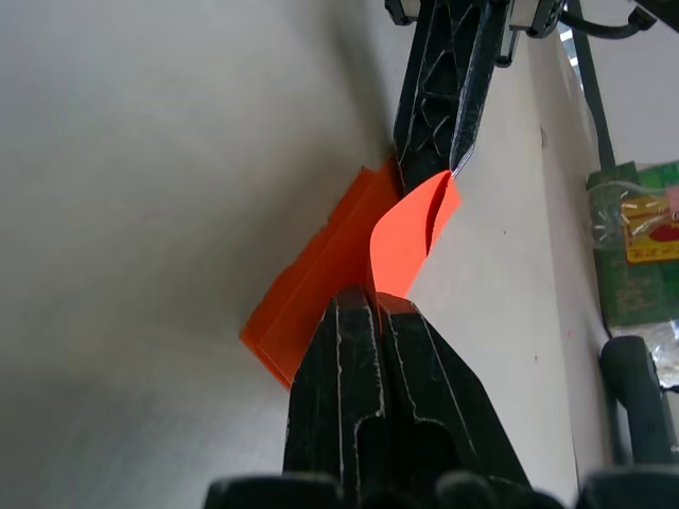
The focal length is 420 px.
nearest to cam (the spot at 658,220|the spot at 172,391): The spot at 172,391.
nearest pick (the spot at 324,57, the spot at 191,249): The spot at 191,249.
z offset the spot at 435,73 from the spot at 207,451: 2.4 inches.
depth at the spot at 75,126: 2.8 inches.
the spot at 75,126 → the spot at 658,220 length: 20.0 inches.
3D dist the spot at 324,57 to the spot at 207,451: 4.5 inches.
